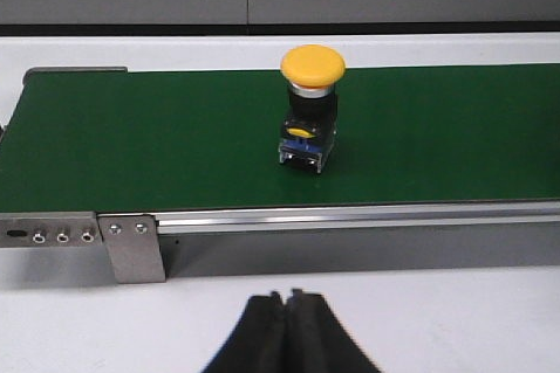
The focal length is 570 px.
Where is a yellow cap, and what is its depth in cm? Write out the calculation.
Position in the image: (308, 66)
Edge pixels: (281, 66), (345, 66)
Size in the image = 345 - 281 = 64 px
Real size ≈ 3.7 cm
Depth = focal length * real size / size in the image = 570 * 3.7 / 64 = 33.0 cm
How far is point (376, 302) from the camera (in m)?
0.392
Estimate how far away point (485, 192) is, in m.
0.368
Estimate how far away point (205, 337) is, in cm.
37.0
